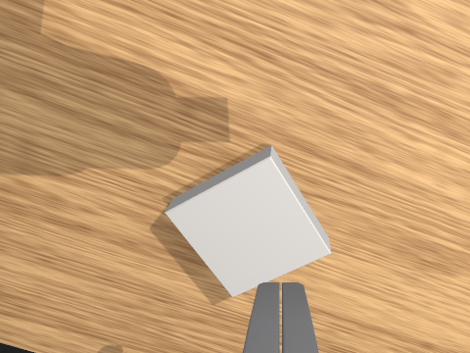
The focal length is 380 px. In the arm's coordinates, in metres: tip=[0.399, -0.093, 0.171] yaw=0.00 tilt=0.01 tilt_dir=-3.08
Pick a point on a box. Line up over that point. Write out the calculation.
Box: pixel (250, 223)
Going straight down, the gripper lands at: (284, 143)
Error right in the image ≈ -0.021 m
Error up in the image ≈ -0.047 m
Image right, in the arm's axes = (cos(yaw), sin(yaw)) = (cos(0.00), sin(0.00)) = (1.000, 0.000)
Image up, in the arm's axes = (-sin(yaw), cos(yaw)) = (0.000, 1.000)
Move = error right * image right + error up * image up = -0.021 * (1.000, 0.000) + (-0.047) * (0.000, 1.000) = (-0.021, -0.047) m
Goal = tip + move = (0.399, -0.093) + (-0.021, -0.047) = (0.378, -0.140) m
Length of the move = sqrt((-0.021)^2 + (-0.047)^2) = 0.051 m
Lined up already (within 0.02 m)? 0.051 >= 0.02, so no
